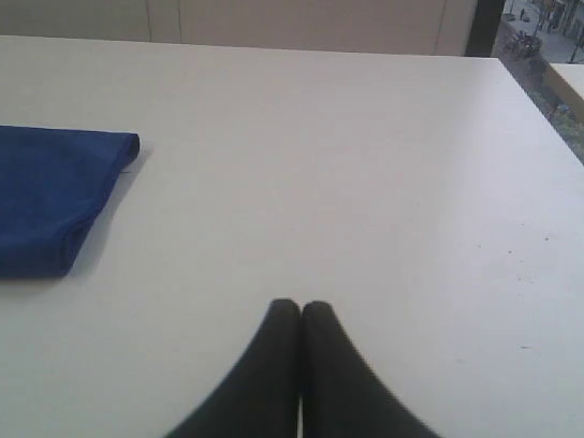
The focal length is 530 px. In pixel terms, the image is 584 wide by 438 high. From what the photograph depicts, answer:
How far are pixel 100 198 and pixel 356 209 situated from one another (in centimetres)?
19.6

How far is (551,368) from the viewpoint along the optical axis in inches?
11.80

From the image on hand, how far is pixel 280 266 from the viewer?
1.188 ft

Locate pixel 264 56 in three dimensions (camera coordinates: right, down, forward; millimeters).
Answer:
(-35, -207, 667)

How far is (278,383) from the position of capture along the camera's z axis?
83mm

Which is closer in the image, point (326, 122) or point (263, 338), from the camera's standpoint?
point (263, 338)

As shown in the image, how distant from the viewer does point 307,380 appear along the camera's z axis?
94 millimetres

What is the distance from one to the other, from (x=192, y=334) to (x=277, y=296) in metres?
0.058

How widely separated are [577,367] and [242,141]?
325mm

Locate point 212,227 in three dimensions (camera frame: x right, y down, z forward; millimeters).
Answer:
(-60, 6, 395)

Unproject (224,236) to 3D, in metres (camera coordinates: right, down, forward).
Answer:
(-0.049, 0.013, 0.387)

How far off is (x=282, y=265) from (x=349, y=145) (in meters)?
0.175

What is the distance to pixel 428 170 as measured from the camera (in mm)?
461

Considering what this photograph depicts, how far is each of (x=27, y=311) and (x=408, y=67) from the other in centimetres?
50.1

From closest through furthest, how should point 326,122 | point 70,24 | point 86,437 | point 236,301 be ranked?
1. point 86,437
2. point 236,301
3. point 326,122
4. point 70,24

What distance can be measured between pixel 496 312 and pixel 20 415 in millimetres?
273

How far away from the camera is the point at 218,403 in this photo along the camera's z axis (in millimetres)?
78

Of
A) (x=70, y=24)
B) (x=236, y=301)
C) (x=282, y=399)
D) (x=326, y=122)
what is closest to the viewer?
(x=282, y=399)

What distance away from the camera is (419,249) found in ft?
1.243

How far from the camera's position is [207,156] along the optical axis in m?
0.474

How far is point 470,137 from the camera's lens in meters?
0.507

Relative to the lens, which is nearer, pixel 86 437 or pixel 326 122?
pixel 86 437
